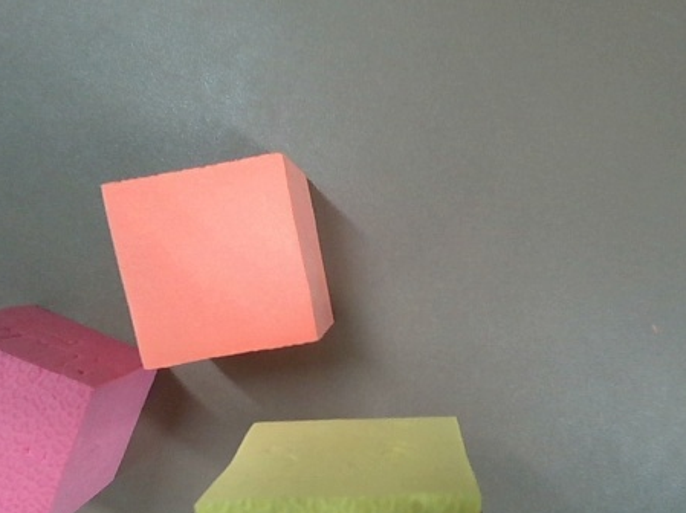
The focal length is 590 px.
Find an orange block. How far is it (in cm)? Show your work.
Pixel: (219, 254)
Opposite edges: (201, 169), (235, 354)
Size in the image = √((235 - 201)² + (354 - 169)²) = 188 px
Actual size ≈ 6.0 cm
Distance = focal length · actual size / size in the image = 590 · 6.0 / 188 = 18.8 cm
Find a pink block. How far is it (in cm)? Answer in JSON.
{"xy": [19, 409], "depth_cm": 19.6}
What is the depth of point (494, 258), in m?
0.250
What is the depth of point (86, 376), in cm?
20.3
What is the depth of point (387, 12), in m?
0.241
